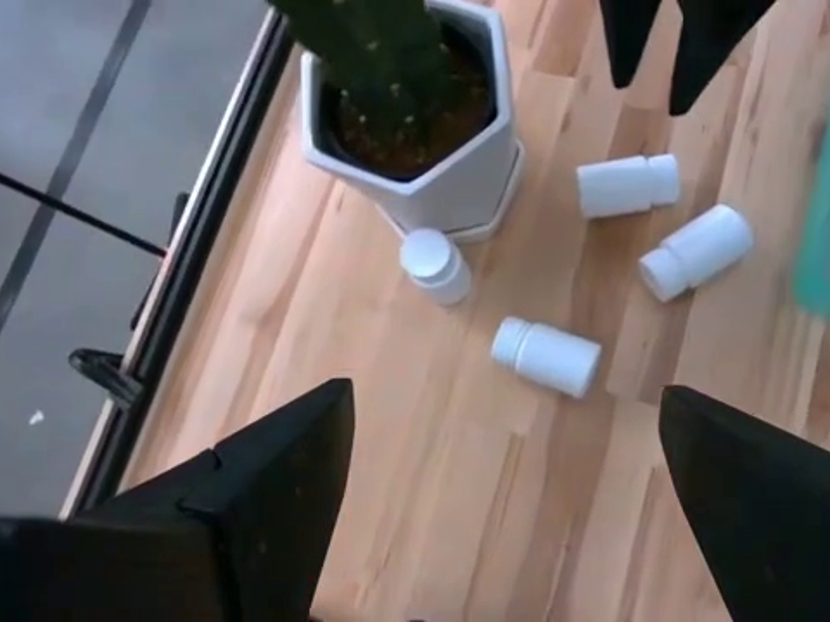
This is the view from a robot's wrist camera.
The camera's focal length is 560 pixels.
### From the wrist camera's view, which side of the cactus faces toward the gripper: left or right?
right

### Should the operator aim the camera further left or right to frame the bottle @ [549, 355] in the middle?
right

### To slide the bottle @ [549, 355] away from the cactus, which way should I push it, right or left, from the camera's view?
right

